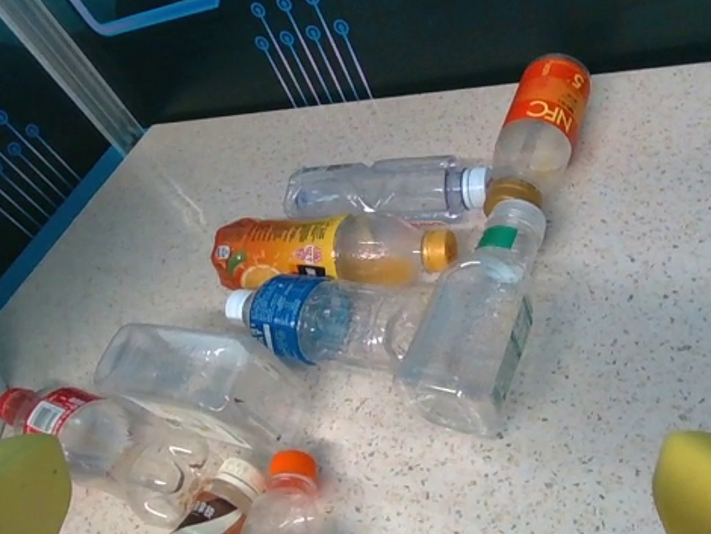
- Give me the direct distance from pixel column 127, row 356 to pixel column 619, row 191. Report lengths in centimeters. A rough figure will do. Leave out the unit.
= 38
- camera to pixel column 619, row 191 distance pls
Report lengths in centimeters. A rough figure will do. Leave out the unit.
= 44
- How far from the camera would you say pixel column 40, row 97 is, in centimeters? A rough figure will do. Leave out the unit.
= 80
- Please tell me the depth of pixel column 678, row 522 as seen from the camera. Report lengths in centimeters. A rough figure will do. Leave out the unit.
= 9
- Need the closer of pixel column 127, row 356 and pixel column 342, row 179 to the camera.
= pixel column 127, row 356
